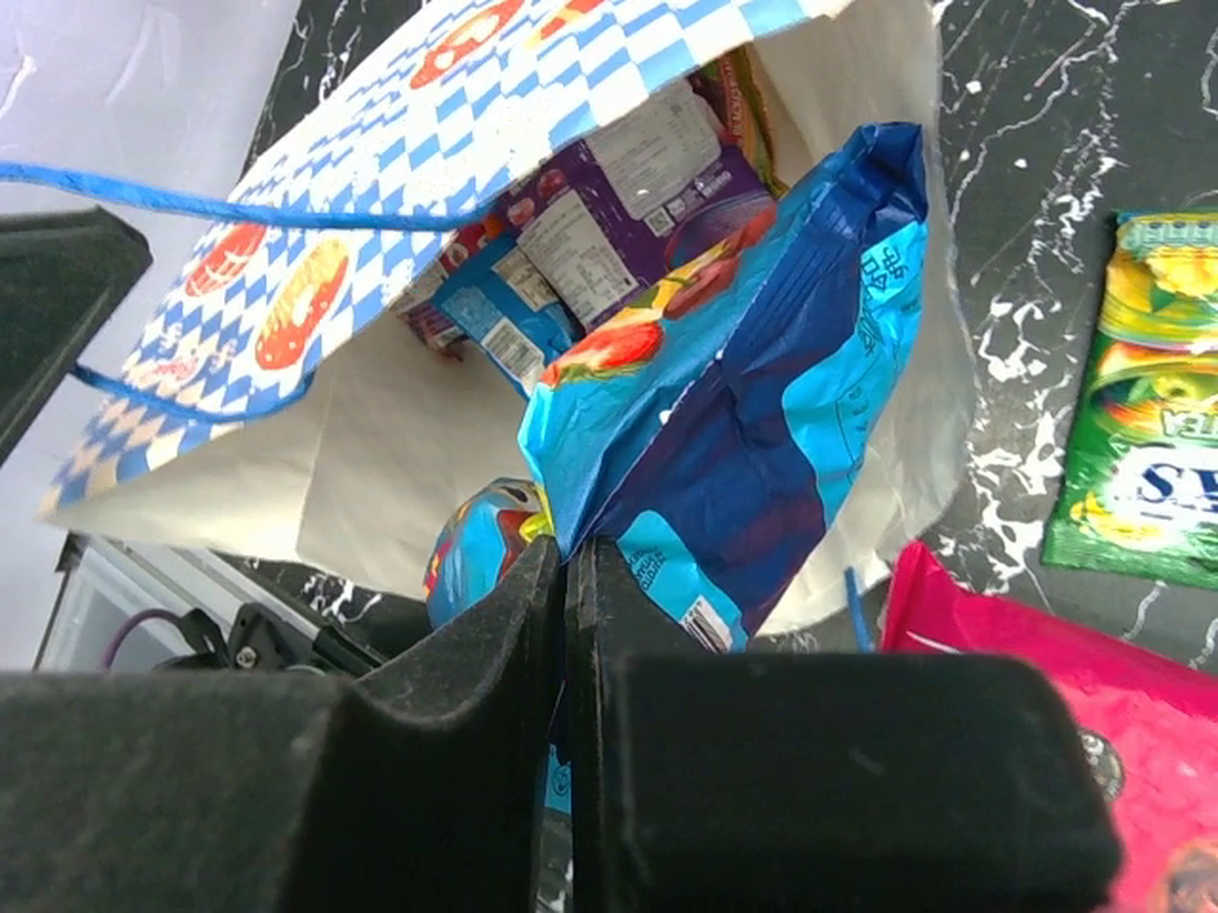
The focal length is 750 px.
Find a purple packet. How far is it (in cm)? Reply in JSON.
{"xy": [636, 198], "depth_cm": 38.2}
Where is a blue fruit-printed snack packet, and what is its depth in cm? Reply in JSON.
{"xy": [695, 436], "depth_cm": 14.3}
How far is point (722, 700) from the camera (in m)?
0.033
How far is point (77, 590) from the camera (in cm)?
64.5
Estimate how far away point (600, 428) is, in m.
0.141
